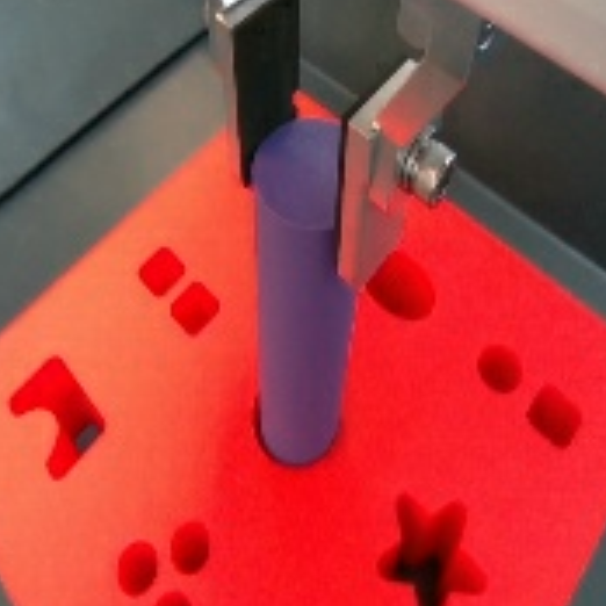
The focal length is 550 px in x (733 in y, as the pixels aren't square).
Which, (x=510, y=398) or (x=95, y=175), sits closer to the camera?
(x=510, y=398)

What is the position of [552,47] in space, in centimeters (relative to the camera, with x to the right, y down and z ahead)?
(3.2, -2.4, 7.0)

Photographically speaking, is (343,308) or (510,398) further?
(510,398)

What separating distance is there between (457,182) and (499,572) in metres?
0.206

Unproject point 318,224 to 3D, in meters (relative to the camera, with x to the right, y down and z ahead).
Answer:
(0.004, -0.015, 0.137)

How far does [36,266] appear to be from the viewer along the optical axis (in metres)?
0.322

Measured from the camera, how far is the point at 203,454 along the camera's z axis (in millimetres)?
214

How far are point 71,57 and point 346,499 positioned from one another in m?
0.306

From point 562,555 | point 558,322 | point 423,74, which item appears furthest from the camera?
point 558,322

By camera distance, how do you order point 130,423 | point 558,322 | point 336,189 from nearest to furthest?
point 336,189, point 130,423, point 558,322

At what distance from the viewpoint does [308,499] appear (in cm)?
20.5

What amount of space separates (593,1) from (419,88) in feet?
0.163

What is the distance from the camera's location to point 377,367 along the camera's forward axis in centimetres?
23.1

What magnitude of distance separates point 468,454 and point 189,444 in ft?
0.360

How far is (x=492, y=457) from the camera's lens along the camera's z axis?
0.696ft

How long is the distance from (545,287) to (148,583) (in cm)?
19.5

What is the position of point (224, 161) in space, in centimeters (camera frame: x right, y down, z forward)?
(-4.2, -5.6, 28.8)

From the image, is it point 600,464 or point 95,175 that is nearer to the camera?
point 600,464

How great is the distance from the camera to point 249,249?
261 mm

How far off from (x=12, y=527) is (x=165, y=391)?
0.226 ft

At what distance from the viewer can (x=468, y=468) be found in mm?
210

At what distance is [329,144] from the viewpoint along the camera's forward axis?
150 mm

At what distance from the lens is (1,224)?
1.108ft
